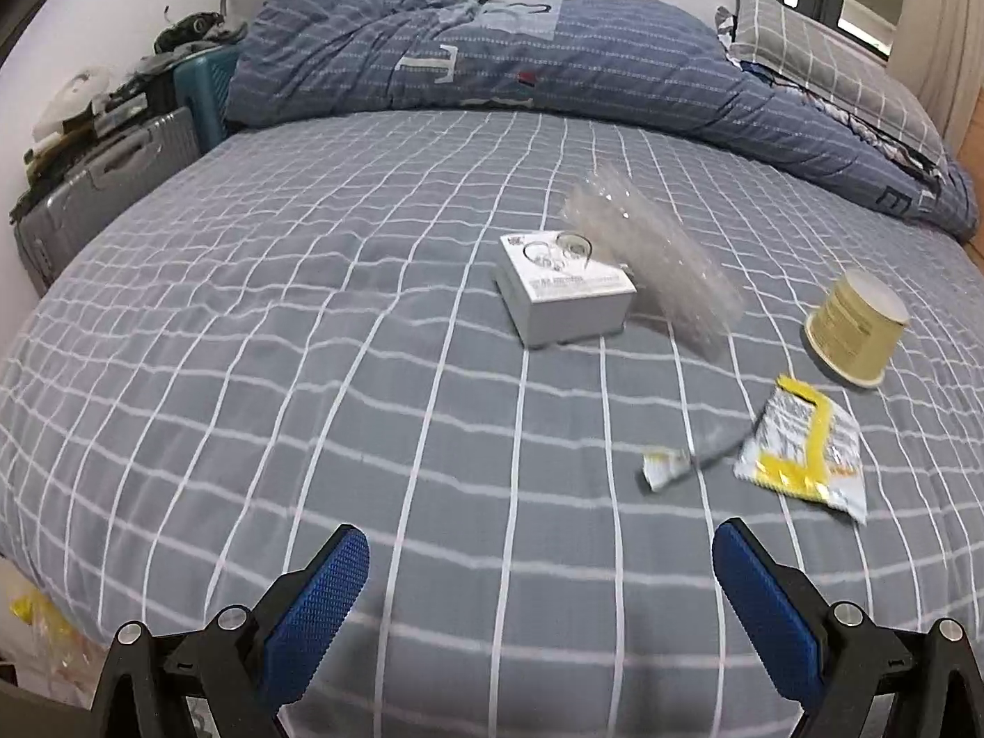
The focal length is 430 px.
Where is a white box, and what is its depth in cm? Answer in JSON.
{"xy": [565, 298], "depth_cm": 24.0}
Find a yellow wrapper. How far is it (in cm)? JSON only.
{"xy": [804, 458], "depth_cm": 21.9}
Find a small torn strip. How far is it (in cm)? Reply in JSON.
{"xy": [689, 461], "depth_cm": 21.5}
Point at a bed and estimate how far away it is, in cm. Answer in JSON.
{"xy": [264, 388], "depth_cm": 21.8}
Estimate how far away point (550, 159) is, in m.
0.516
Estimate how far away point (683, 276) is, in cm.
24.6
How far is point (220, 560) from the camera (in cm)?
15.5
